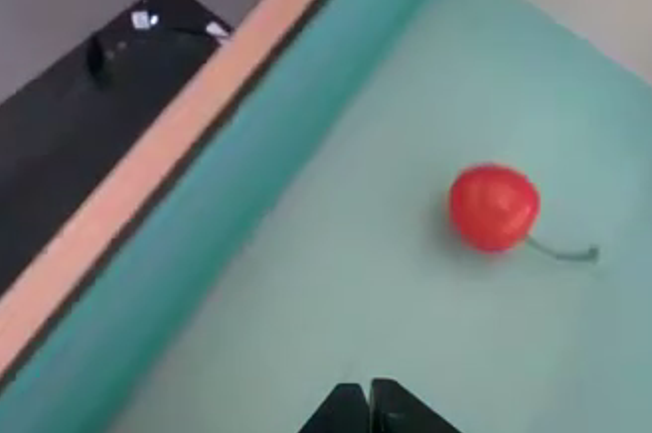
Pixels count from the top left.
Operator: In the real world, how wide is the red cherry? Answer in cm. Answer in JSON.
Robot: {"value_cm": 2.4}
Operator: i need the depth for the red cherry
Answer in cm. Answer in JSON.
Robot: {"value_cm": 17.7}
